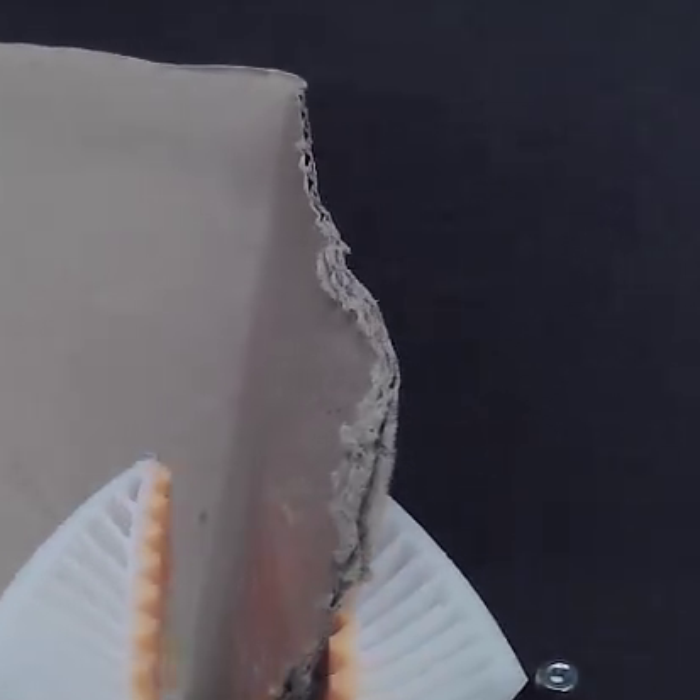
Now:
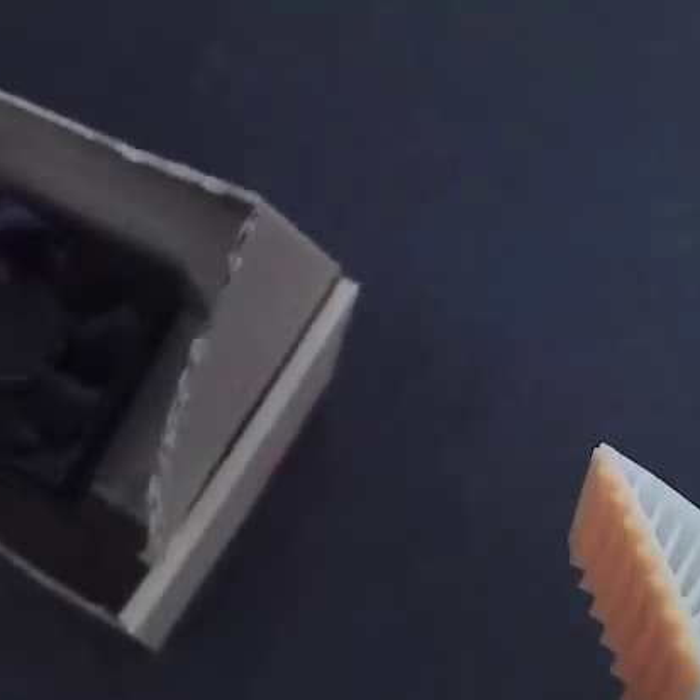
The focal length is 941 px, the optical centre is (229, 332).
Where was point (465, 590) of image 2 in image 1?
out of view
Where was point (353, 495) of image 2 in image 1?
out of view
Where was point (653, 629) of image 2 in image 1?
on the gripper
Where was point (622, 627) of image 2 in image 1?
on the gripper
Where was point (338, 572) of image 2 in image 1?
out of view
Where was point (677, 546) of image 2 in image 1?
on the gripper
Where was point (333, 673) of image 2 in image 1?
out of view
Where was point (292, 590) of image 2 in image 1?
out of view
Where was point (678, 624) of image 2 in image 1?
on the gripper
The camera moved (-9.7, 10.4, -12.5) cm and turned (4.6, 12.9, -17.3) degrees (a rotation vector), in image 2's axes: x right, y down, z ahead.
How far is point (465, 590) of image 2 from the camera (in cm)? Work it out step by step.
Same point in image 1: out of view, so can't triangulate
Estimated depth ~ 33.2 cm
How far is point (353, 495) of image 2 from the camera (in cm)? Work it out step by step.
Same point in image 1: out of view, so can't triangulate
Estimated depth ~ 34.8 cm
